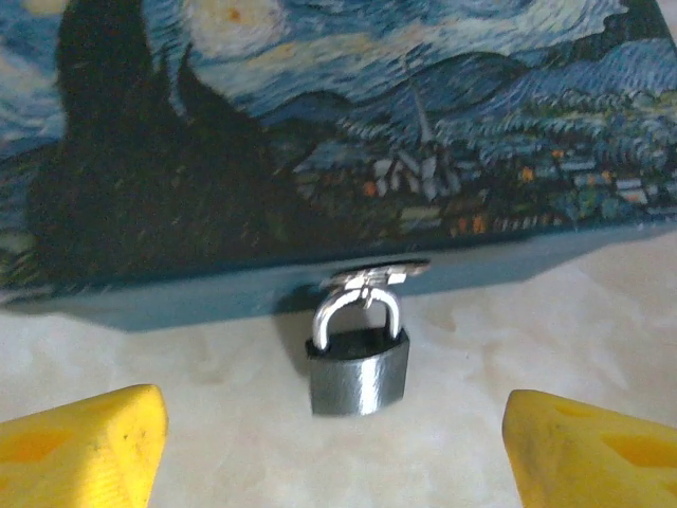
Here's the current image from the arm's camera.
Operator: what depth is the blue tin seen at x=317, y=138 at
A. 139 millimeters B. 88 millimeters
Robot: B.
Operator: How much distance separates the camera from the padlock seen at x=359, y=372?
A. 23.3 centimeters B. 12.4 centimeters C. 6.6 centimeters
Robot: B.
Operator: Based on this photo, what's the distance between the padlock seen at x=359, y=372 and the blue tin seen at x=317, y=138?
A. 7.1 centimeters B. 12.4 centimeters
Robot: A.
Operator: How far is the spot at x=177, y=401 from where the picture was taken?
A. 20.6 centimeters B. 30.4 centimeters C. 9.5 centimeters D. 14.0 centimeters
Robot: D.
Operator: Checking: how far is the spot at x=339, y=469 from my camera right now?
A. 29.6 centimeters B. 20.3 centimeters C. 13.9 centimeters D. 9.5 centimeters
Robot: C.
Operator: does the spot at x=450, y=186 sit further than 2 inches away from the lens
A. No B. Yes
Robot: B.
